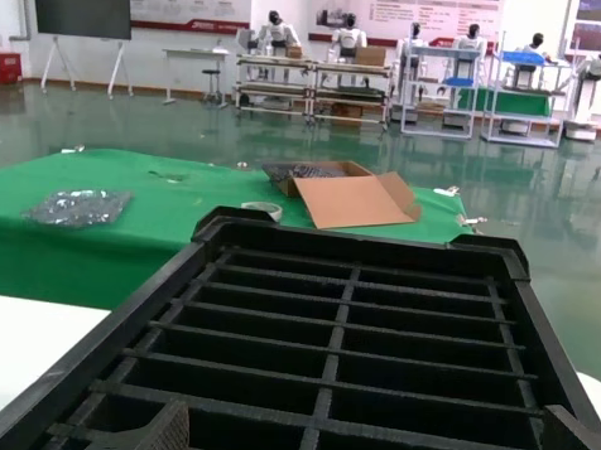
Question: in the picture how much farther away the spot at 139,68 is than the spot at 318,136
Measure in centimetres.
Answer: 136.4cm

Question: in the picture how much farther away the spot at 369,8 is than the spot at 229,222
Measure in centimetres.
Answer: 550.0cm

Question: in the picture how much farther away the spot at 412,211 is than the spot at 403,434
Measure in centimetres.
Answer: 73.3cm

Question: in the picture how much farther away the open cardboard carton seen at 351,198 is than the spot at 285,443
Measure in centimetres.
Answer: 72.2cm

